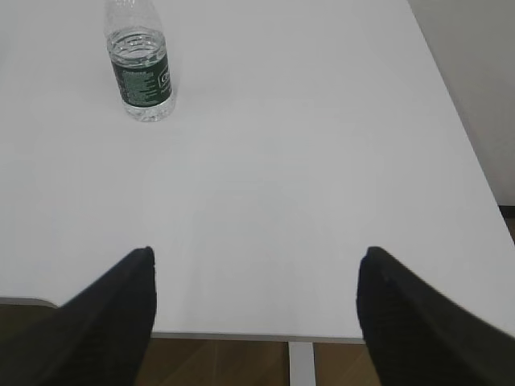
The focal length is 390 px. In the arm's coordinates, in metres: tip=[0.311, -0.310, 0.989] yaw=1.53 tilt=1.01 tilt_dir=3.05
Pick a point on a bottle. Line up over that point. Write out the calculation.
Bottle: pixel (133, 30)
Where the gripper would land: (231, 369)
Offset right in the picture ≈ -0.104 m
Offset up in the picture ≈ 0.298 m
Picture right, in the arm's axes = (cos(yaw), sin(yaw)) = (cos(1.53), sin(1.53)) = (0.041, 0.999)
Picture up, in the arm's axes = (-sin(yaw), cos(yaw)) = (-0.999, 0.041)
Move = offset right · picture right + offset up · picture up = -0.104 · (0.041, 0.999) + 0.298 · (-0.999, 0.041) = (-0.302, -0.092) m
New position = tip + move = (0.311, -0.310) + (-0.302, -0.092) = (0.009, -0.402) m
Length of the move = √((-0.302)² + (-0.092)²) = 0.316 m
Lined up before the move (within 0.02 m)? 0.316 ≥ 0.02, so no
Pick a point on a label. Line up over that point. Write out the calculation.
Label: pixel (146, 88)
Where the gripper would land: (231, 369)
Offset right in the picture ≈ -0.098 m
Offset up in the picture ≈ 0.278 m
Picture right, in the arm's axes = (cos(yaw), sin(yaw)) = (cos(1.53), sin(1.53)) = (0.041, 0.999)
Picture up, in the arm's axes = (-sin(yaw), cos(yaw)) = (-0.999, 0.041)
Move = offset right · picture right + offset up · picture up = -0.098 · (0.041, 0.999) + 0.278 · (-0.999, 0.041) = (-0.282, -0.087) m
New position = tip + move = (0.311, -0.310) + (-0.282, -0.087) = (0.029, -0.397) m
Length of the move = √((-0.282)² + (-0.087)²) = 0.295 m
Lined up before the move (within 0.02 m)? 0.295 ≥ 0.02, so no
